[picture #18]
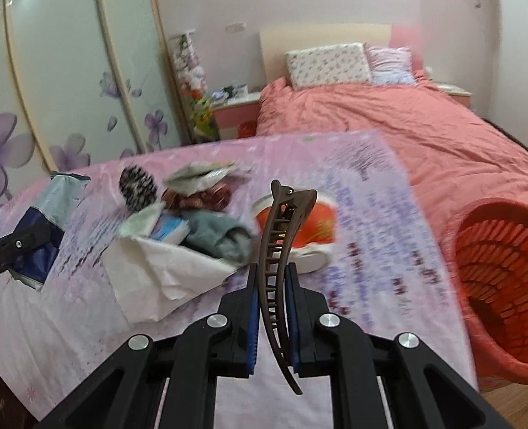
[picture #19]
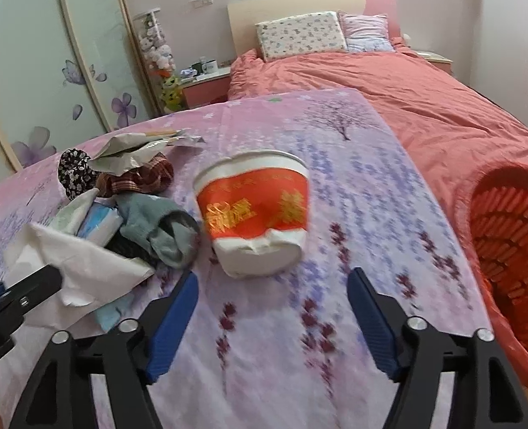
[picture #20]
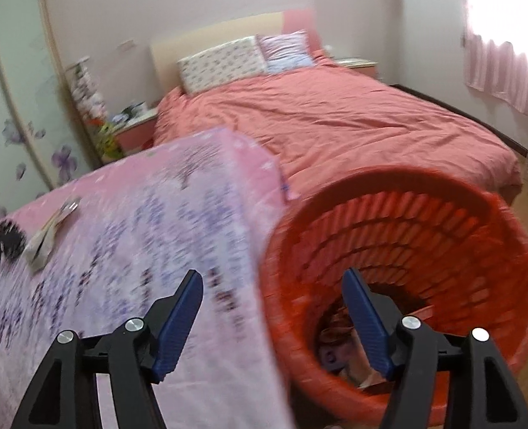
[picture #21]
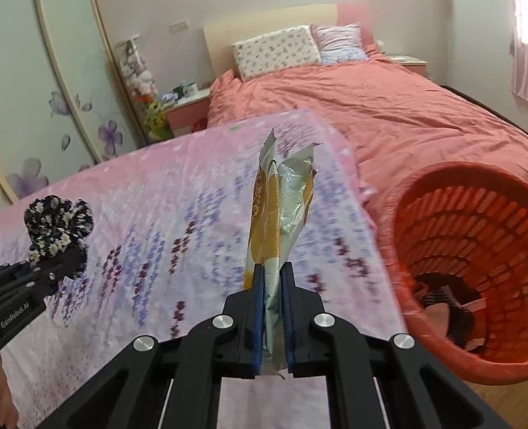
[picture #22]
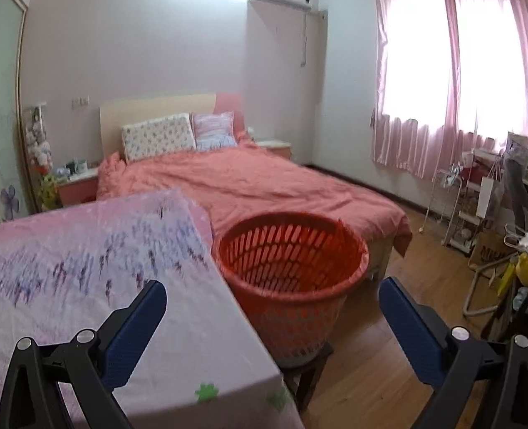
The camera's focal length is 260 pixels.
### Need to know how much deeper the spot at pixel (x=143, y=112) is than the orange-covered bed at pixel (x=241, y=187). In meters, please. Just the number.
0.617

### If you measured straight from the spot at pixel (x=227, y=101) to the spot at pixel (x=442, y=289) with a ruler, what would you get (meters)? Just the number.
2.581

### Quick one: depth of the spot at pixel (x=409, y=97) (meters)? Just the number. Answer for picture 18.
1.480

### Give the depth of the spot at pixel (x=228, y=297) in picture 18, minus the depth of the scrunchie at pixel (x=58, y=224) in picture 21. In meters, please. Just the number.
-0.070

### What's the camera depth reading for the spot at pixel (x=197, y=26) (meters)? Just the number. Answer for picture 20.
1.744

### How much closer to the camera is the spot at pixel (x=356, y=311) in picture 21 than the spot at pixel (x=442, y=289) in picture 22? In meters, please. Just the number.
1.087

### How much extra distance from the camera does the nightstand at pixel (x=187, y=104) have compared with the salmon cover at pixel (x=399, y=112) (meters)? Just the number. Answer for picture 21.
0.902

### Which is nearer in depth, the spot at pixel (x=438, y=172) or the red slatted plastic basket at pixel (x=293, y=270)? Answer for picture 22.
red slatted plastic basket at pixel (x=293, y=270)

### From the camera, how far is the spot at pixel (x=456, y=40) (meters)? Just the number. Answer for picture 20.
1.456

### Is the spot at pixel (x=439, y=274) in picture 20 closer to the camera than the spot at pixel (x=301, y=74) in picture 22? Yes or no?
yes

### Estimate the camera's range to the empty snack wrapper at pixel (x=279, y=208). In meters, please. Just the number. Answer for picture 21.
0.132

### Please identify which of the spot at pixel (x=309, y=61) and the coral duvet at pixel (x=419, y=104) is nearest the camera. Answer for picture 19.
coral duvet at pixel (x=419, y=104)

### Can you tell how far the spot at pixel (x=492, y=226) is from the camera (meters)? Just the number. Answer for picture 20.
0.203

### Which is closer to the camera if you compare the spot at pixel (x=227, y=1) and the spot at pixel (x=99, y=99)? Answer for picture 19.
spot at pixel (x=99, y=99)

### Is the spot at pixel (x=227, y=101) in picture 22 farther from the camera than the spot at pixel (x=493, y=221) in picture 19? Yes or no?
yes

